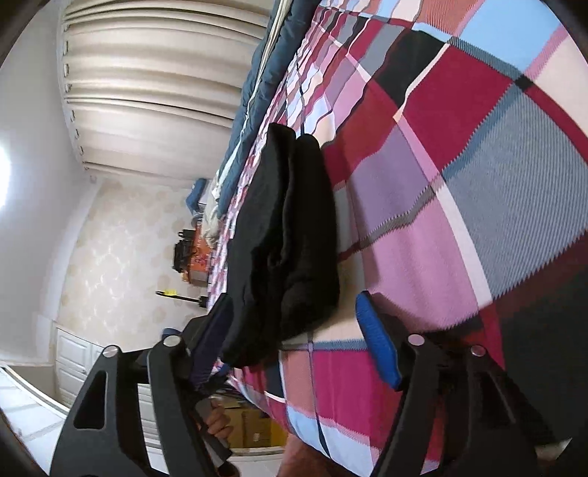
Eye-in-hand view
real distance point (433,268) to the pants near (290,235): 88 mm.
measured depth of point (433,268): 91 mm.
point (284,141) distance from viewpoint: 192 mm.
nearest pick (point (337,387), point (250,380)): Point (337,387).
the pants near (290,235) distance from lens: 147 mm.
